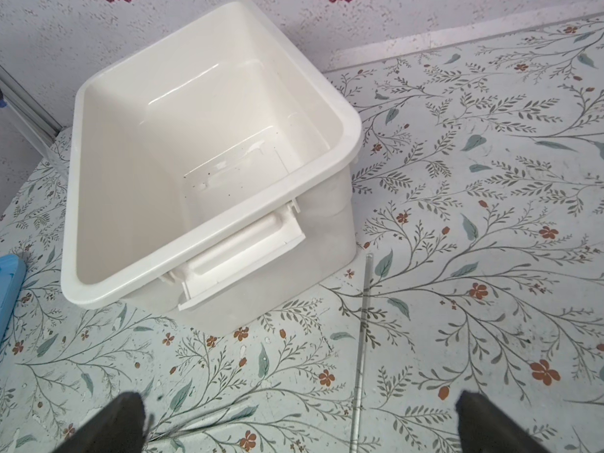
Q: Next target the big white tub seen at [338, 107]: what gripper-frame move gets the fingertips there? Answer in cm.
A: 3.0 centimetres right, 5.1 centimetres up, 18.9 centimetres forward
Q: Distance from the jaw tips to the thin white rod along the approach axis? Answer in cm.
A: about 15.2 centimetres
Q: Which side would I find the thin white rod on relative to my fingers, left or right?
A: right
